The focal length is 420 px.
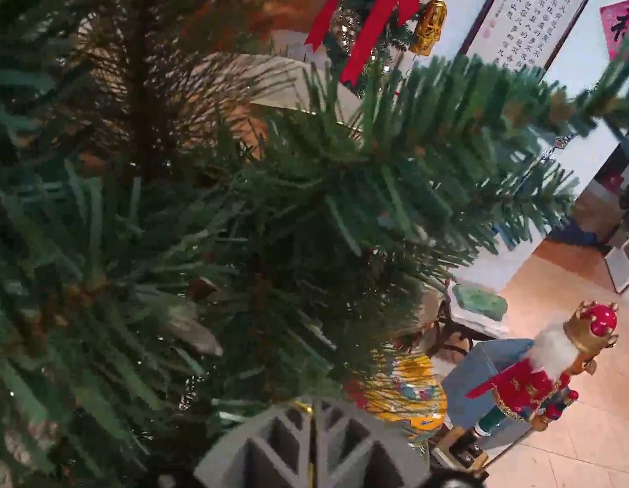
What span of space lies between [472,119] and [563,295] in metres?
3.54

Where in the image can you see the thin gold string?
(310, 475)

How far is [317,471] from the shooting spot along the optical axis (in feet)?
0.27

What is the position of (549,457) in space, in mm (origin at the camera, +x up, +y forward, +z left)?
(-952, 1689, -1074)

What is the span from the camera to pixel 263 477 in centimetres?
8.3

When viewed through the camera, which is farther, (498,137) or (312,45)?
(312,45)

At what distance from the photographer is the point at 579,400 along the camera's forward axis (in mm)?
2099

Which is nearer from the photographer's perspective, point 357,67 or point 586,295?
point 357,67

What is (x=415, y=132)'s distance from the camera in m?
0.10

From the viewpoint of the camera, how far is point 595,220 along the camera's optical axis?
3.75 m

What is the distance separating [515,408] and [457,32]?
4.117ft

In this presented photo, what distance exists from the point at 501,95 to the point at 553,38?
1.67 m

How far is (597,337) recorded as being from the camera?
19.26 inches

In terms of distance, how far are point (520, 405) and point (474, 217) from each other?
1.610 feet

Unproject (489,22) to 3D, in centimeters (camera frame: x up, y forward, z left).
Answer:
(74.2, 133.9, -57.9)

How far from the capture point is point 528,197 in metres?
0.17

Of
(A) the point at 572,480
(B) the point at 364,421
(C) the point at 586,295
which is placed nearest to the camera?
(B) the point at 364,421

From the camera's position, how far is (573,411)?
2.01 metres
